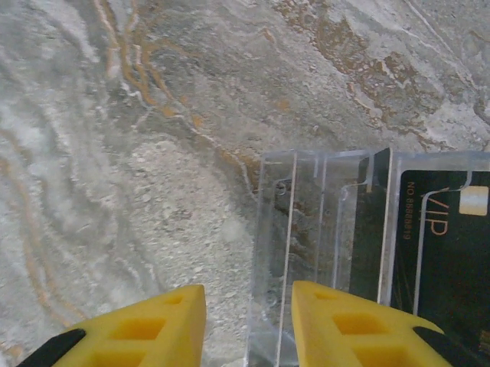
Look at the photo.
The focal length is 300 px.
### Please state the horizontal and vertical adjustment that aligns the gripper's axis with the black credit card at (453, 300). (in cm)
right 8.4, down 2.3

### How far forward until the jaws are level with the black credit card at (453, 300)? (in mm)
19

